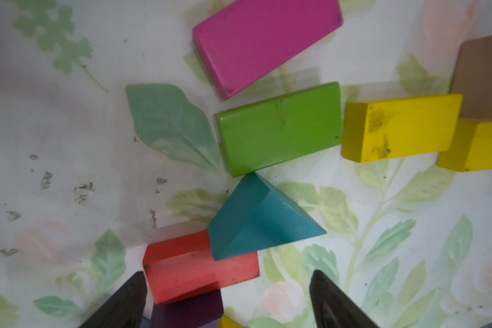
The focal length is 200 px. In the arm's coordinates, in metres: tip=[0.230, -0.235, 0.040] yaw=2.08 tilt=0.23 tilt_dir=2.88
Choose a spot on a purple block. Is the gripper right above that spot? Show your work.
Purple block: pixel (183, 321)
Where the gripper would land: (227, 264)
Gap right in the image ≈ -0.024 m
Gap up in the image ≈ -0.022 m
Image right, in the arm's axes = (cos(yaw), sin(yaw)) = (cos(2.08), sin(2.08)) = (-0.487, 0.873)
Image up, in the arm's axes = (-sin(yaw), cos(yaw)) = (-0.873, -0.487)
Move = gap right * image right + gap up * image up = -0.024 * (-0.487, 0.873) + (-0.022) * (-0.873, -0.487) = (0.031, -0.010) m
Target = tip + move = (0.230, -0.235) + (0.031, -0.010) = (0.261, -0.245) m
Length of the move = sqrt(0.031^2 + (-0.010)^2) = 0.033 m
Lined up (within 0.02 m)? 0.033 >= 0.02, so no
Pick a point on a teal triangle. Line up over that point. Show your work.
Teal triangle: pixel (260, 217)
Where the gripper would land: (227, 264)
Gap right in the image ≈ 0.013 m
Gap up in the image ≈ 0.032 m
Image right, in the arm's axes = (cos(yaw), sin(yaw)) = (cos(2.08), sin(2.08)) = (-0.487, 0.873)
Image up, in the arm's axes = (-sin(yaw), cos(yaw)) = (-0.873, -0.487)
Move = gap right * image right + gap up * image up = 0.013 * (-0.487, 0.873) + 0.032 * (-0.873, -0.487) = (-0.034, -0.004) m
Target = tip + move = (0.230, -0.235) + (-0.034, -0.004) = (0.196, -0.239) m
Length of the move = sqrt((-0.034)^2 + (-0.004)^2) = 0.034 m
Lined up before the move (within 0.02 m)? 0.034 >= 0.02, so no
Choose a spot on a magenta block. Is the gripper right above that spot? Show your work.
Magenta block: pixel (266, 43)
Where the gripper would land: (227, 264)
Gap right in the image ≈ 0.019 m
Gap up in the image ≈ 0.100 m
Image right, in the arm's axes = (cos(yaw), sin(yaw)) = (cos(2.08), sin(2.08)) = (-0.487, 0.873)
Image up, in the arm's axes = (-sin(yaw), cos(yaw)) = (-0.873, -0.487)
Move = gap right * image right + gap up * image up = 0.019 * (-0.487, 0.873) + 0.100 * (-0.873, -0.487) = (-0.097, -0.032) m
Target = tip + move = (0.230, -0.235) + (-0.097, -0.032) = (0.133, -0.267) m
Length of the move = sqrt((-0.097)^2 + (-0.032)^2) = 0.102 m
Lined up (within 0.02 m)? 0.102 >= 0.02, so no
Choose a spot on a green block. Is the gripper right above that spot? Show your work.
Green block: pixel (280, 128)
Where the gripper would land: (227, 264)
Gap right in the image ≈ 0.028 m
Gap up in the image ≈ 0.066 m
Image right, in the arm's axes = (cos(yaw), sin(yaw)) = (cos(2.08), sin(2.08)) = (-0.487, 0.873)
Image up, in the arm's axes = (-sin(yaw), cos(yaw)) = (-0.873, -0.487)
Move = gap right * image right + gap up * image up = 0.028 * (-0.487, 0.873) + 0.066 * (-0.873, -0.487) = (-0.071, -0.008) m
Target = tip + move = (0.230, -0.235) + (-0.071, -0.008) = (0.159, -0.243) m
Length of the move = sqrt((-0.071)^2 + (-0.008)^2) = 0.071 m
Lined up (within 0.02 m)? 0.071 >= 0.02, so no
